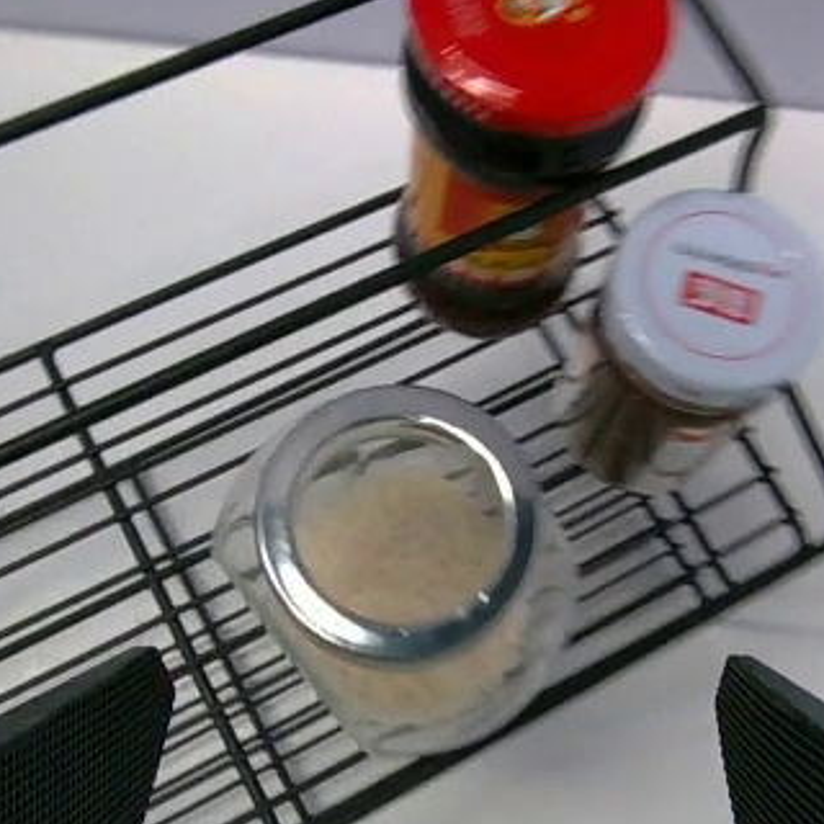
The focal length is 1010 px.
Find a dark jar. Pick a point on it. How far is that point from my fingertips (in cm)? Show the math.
Where the fingertips would meet: pixel (437, 669), depth ≈ 14.9 cm
Dark jar: pixel (706, 318), depth ≈ 27.0 cm
Ahead = object depth − fingertip depth = 27.0 − 14.9 = 12.1 cm
Right of the fingertips ≈ 6.7 cm
Down from the fingertips ≈ -8.0 cm
Straight-line distance = √(ahead² + right² + down²) = √(12.1² + 6.7² + (-8.0)²) = 16.0 cm
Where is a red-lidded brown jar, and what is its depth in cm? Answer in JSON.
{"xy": [536, 27], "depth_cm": 23.8}
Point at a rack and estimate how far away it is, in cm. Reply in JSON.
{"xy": [50, 480], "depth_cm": 47.3}
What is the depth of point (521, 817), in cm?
46.2
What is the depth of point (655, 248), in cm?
27.4
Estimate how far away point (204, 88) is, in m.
0.528
